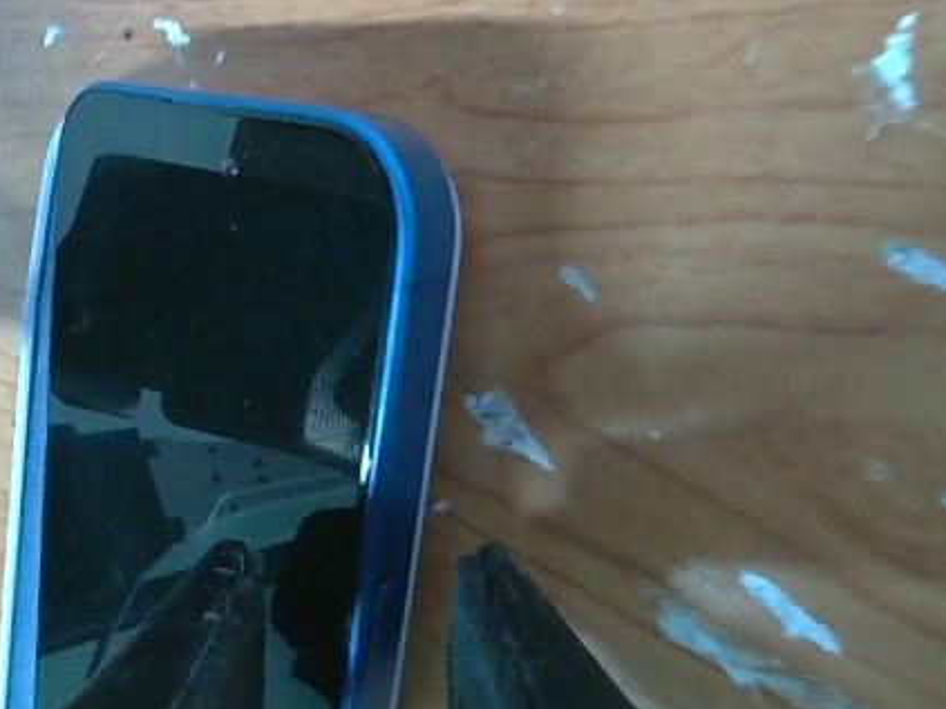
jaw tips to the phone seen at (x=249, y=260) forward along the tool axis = 0.025 m
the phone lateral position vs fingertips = left: 0.014 m
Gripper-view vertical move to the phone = up
